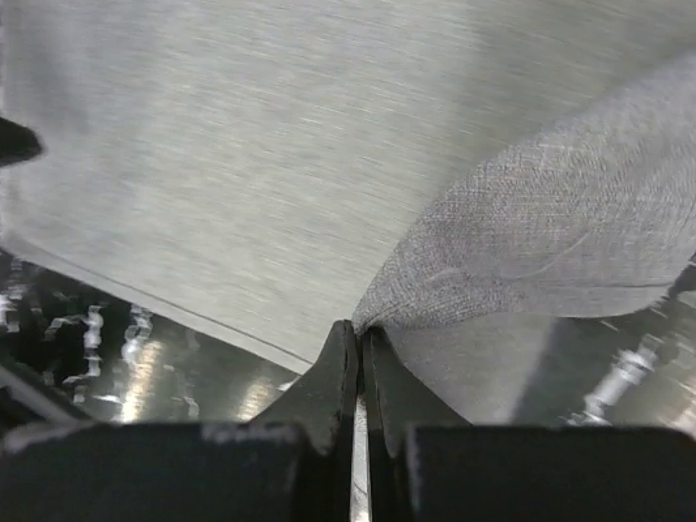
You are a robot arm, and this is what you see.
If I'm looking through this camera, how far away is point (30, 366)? 0.395 meters
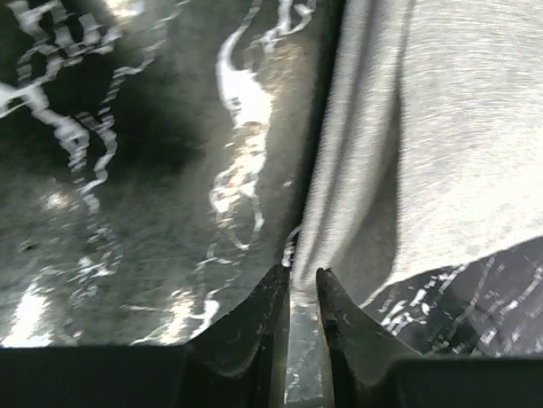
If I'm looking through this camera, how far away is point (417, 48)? 0.164 meters
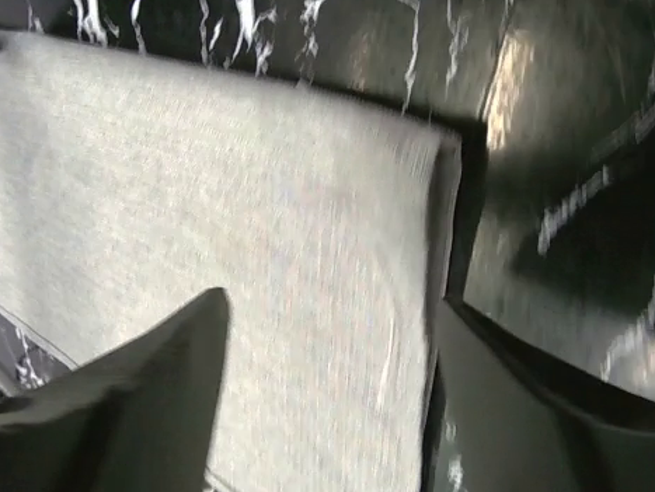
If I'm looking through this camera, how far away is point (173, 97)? 0.229 meters
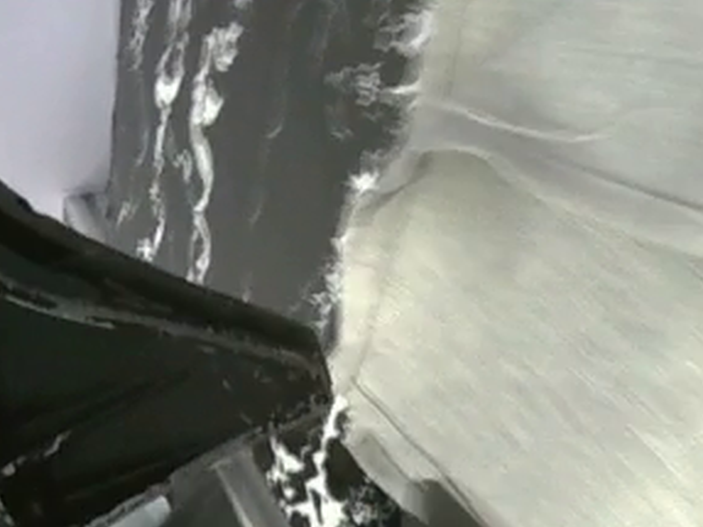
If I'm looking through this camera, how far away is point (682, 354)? 0.232 meters
